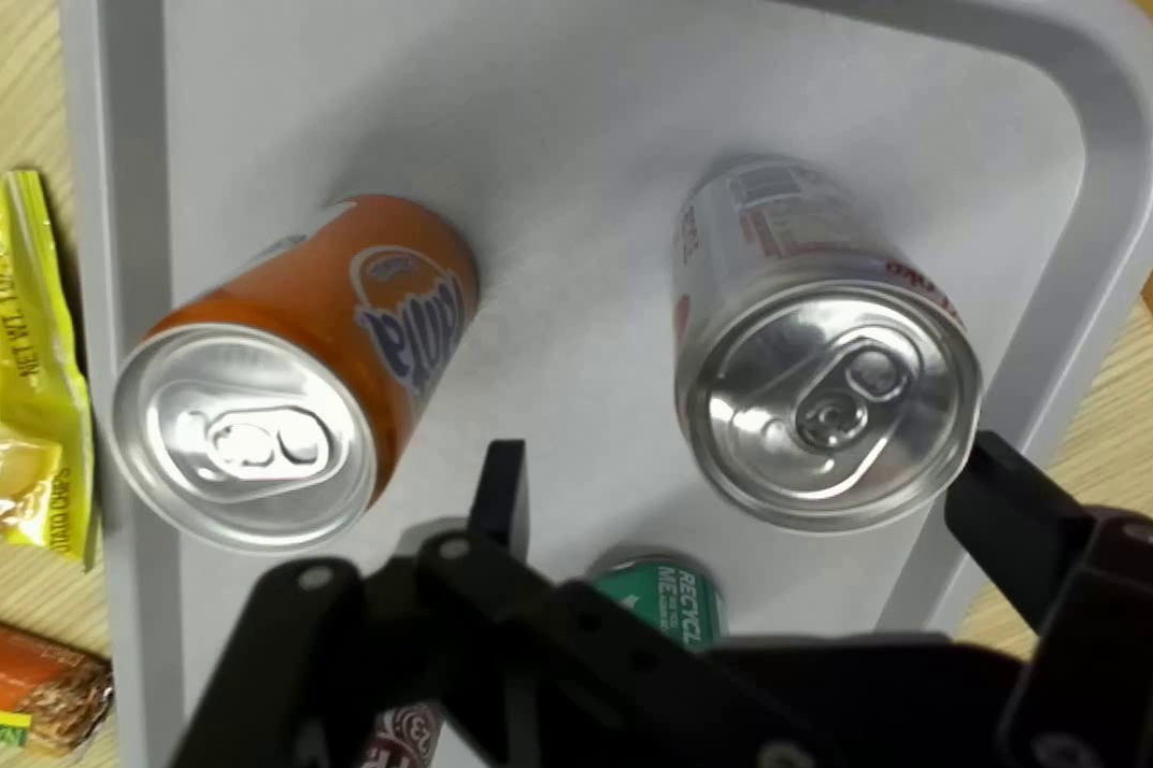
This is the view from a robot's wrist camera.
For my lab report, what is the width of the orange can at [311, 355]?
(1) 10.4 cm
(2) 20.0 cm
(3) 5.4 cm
(3)
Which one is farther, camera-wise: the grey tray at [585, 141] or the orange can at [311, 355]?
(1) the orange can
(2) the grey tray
(2)
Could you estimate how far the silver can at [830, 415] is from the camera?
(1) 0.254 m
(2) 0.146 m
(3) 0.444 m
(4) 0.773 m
(2)
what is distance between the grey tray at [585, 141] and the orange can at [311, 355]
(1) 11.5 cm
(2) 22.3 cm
(1)
